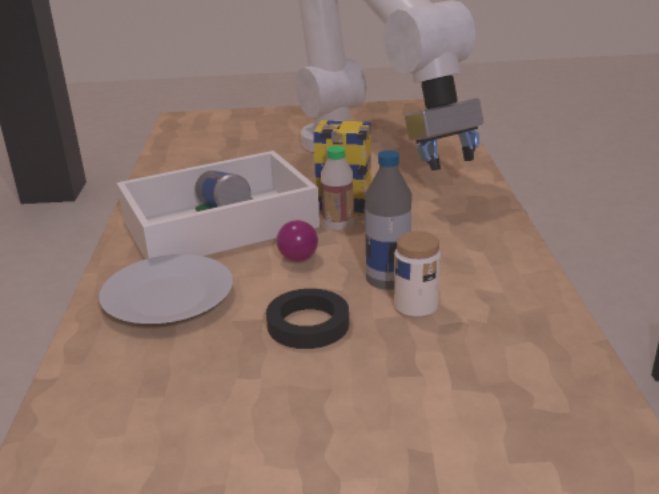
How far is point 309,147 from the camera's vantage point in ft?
5.270

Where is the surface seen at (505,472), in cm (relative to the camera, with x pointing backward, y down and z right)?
(-78.5, 23.7, 18.5)

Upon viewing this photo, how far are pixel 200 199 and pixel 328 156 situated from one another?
0.858 feet

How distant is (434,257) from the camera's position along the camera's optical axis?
1.005 meters

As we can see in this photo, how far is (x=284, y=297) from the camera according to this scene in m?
1.056

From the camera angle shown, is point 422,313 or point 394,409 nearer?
point 394,409

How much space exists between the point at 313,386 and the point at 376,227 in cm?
26.6

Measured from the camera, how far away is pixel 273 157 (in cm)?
139.9

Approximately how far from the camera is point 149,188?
4.372 ft

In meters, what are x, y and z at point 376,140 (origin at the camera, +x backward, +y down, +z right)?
(-1.664, -0.237, 0.104)

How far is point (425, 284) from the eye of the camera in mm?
1012

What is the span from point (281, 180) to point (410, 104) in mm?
618

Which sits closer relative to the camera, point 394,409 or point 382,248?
point 394,409

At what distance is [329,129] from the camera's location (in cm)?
128.5

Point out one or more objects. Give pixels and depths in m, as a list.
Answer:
- jar (417, 273): 1.003 m
- bottle (385, 219): 1.056 m
- plate (165, 289): 1.124 m

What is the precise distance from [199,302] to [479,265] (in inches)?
17.14

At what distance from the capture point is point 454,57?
1256 mm
